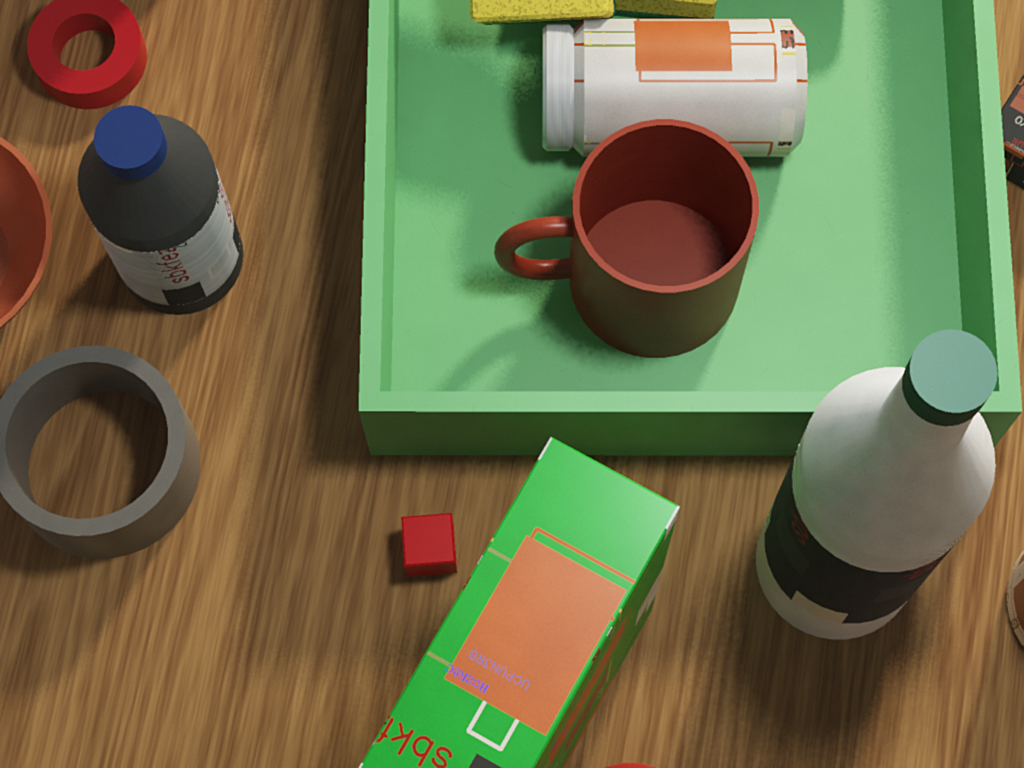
In three-dimensional space, how far apart are the surface at (822, 594) and the mug at pixel (653, 234)? No need to be exact.
Answer: 22 centimetres
Tell me the distance from the viewpoint to the surface at (822, 594). No need to be exact.
Answer: 93 centimetres
What's the distance to the bottle at pixel (160, 210) from the camera position? No need to be exact.
Answer: 95 centimetres
In the actual world, the bottle at pixel (160, 210) is how far from the surface at (443, 23)? No need to be exact.
Answer: 22 centimetres
how far is the surface at (741, 325) from the surface at (713, 9) in real life
No need to be exact.
Answer: 17 centimetres
distance from camera to the mug at pixel (653, 234)? No need to be exact.
Answer: 106 centimetres
Find the depth of the surface at (443, 23). No need to be exact.
Answer: 110 centimetres
Check whether the distance from the camera to the surface at (741, 325) is below 200 centimetres. Return a boolean.
Answer: true
